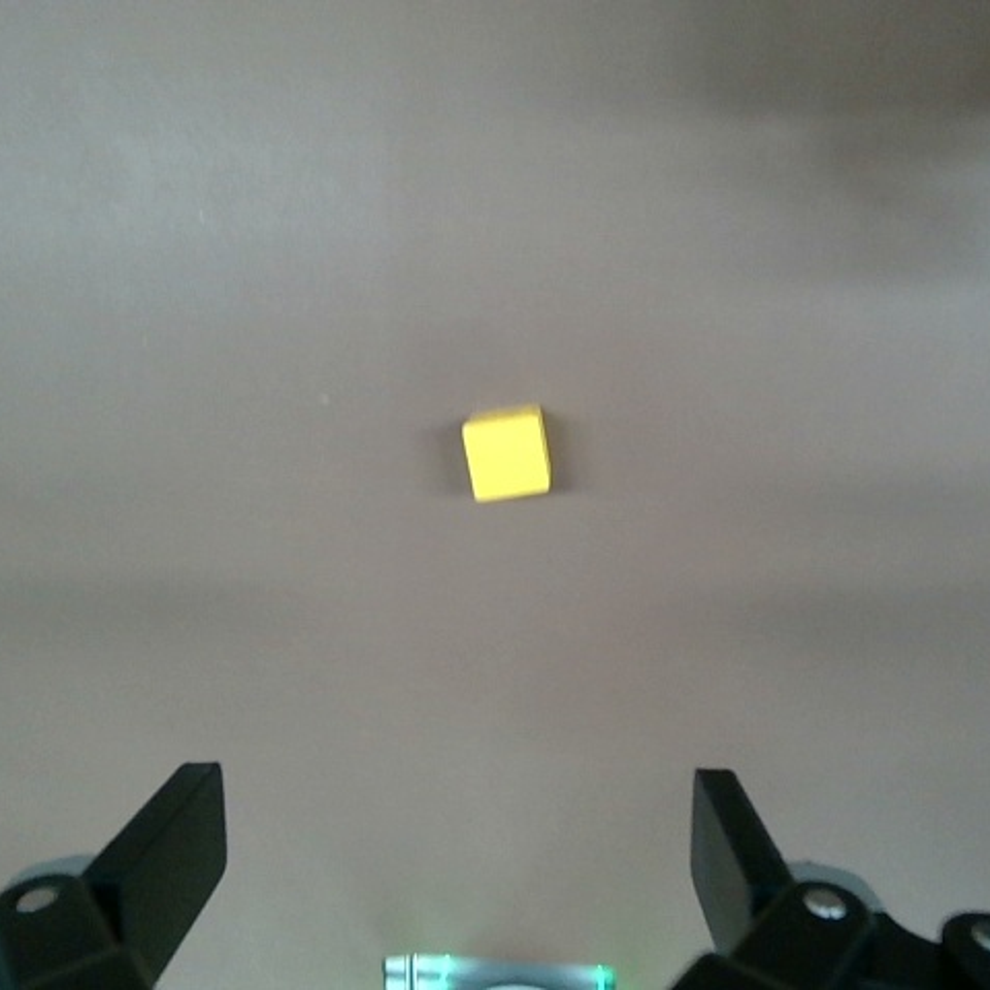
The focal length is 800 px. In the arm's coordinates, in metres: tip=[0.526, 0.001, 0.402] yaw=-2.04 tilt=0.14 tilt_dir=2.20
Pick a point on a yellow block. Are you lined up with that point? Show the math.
Yellow block: at (502, 438)
Spot straight below the gripper: (532, 456)
Gap right in the picture ≈ -0.018 m
Gap up in the picture ≈ 0.012 m
Picture right, in the arm's axes = (cos(yaw), sin(yaw)) = (cos(-2.04), sin(-2.04)) = (-0.452, -0.892)
Picture up, in the arm's axes = (-sin(yaw), cos(yaw)) = (0.892, -0.452)
Move = gap right × picture right + gap up × picture up = -0.018 × (-0.452, -0.892) + 0.012 × (0.892, -0.452) = (0.019, 0.011) m
Goal = tip + move = (0.526, 0.001) + (0.019, 0.011) = (0.545, 0.012) m
Distance to move = √(0.019² + 0.011²) = 0.022 m
Lined up (within 0.02 m)? 0.022 ≥ 0.02, so no
